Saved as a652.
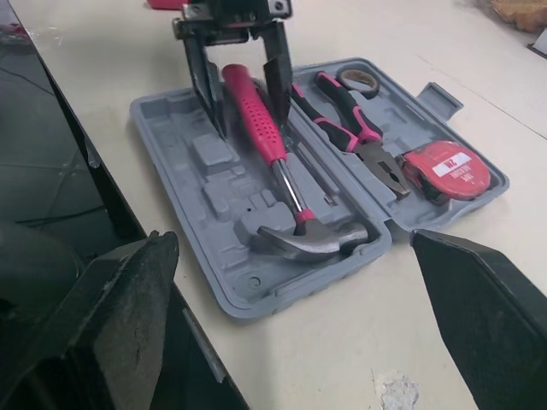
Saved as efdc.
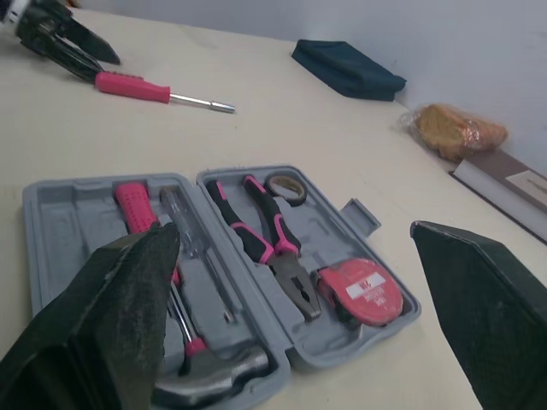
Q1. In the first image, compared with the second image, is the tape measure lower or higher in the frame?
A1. higher

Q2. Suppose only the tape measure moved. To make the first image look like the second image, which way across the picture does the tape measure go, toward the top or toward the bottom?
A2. toward the bottom

